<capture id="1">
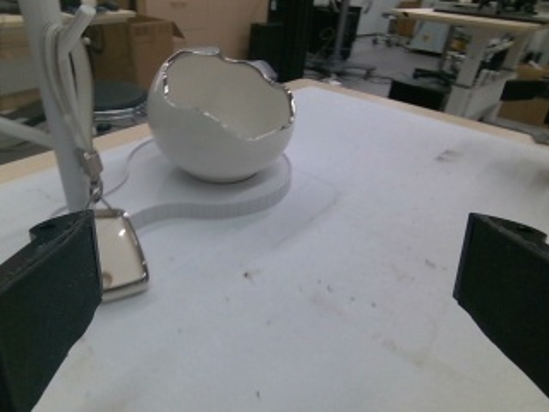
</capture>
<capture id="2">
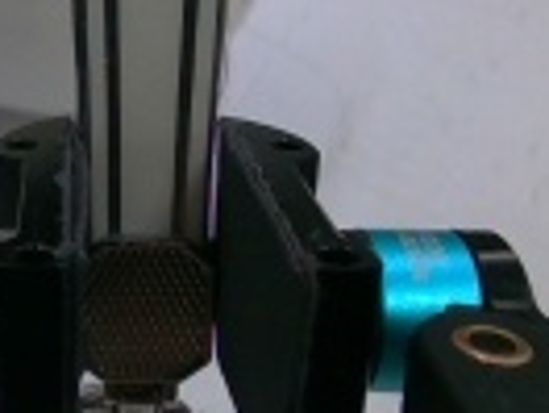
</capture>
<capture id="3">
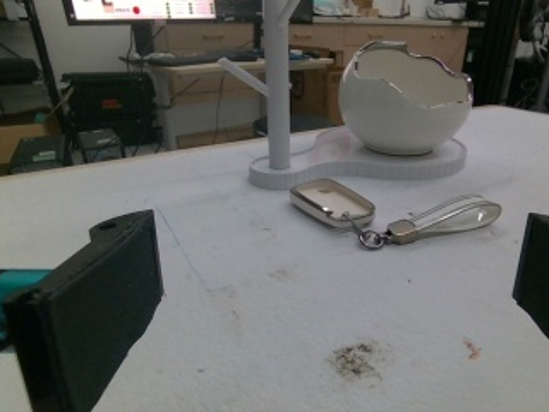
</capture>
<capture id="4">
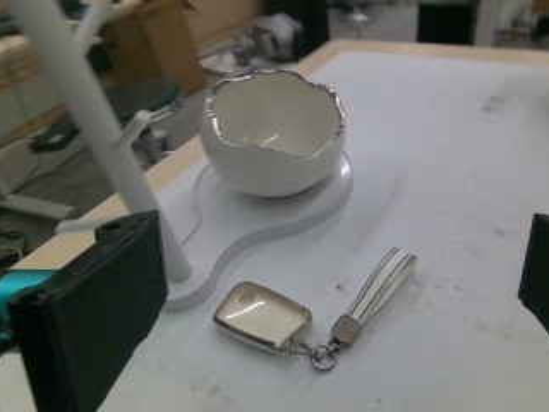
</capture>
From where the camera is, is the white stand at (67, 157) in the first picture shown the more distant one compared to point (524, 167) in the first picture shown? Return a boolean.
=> False
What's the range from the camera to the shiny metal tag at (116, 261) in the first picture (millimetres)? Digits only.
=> 236
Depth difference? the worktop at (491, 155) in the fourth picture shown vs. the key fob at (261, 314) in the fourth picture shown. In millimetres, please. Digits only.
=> 120
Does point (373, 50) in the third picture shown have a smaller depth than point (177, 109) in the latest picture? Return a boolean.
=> True
